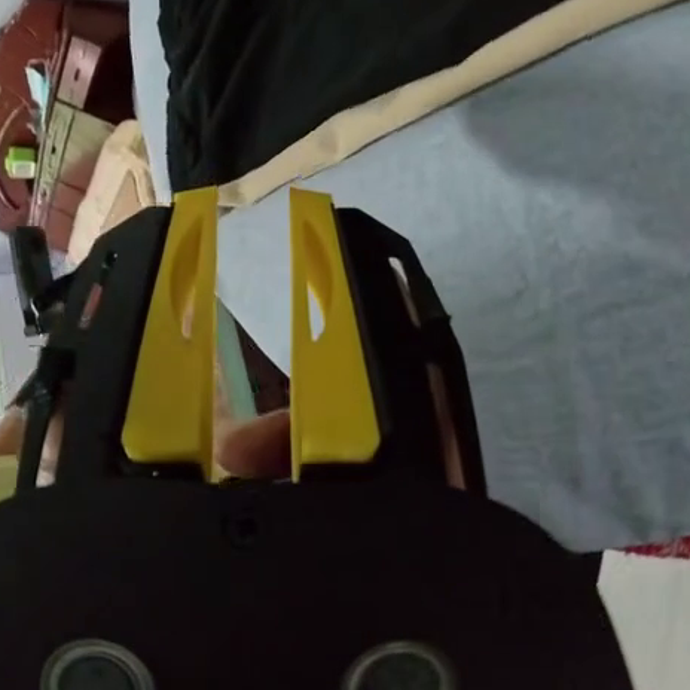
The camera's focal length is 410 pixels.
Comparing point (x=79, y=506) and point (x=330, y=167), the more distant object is point (x=330, y=167).
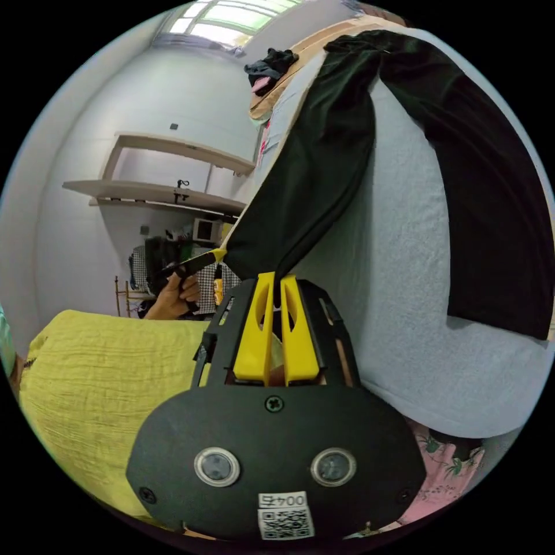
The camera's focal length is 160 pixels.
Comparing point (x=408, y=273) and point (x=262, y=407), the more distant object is point (x=408, y=273).
